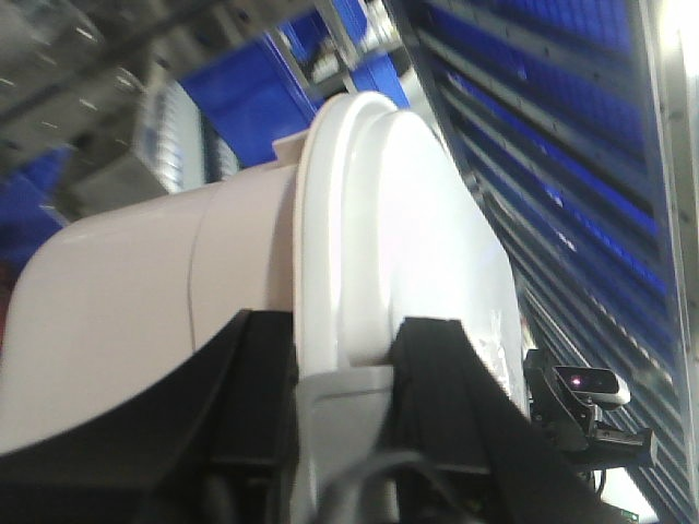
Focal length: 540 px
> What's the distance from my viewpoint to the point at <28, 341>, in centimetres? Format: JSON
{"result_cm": 17.0}
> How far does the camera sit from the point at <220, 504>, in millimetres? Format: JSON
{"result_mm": 71}
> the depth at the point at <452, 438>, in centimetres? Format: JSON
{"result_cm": 7.7}
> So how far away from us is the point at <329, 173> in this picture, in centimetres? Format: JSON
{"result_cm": 11.5}
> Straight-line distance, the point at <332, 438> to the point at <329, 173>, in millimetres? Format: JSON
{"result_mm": 53}
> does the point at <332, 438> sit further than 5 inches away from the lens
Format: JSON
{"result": false}
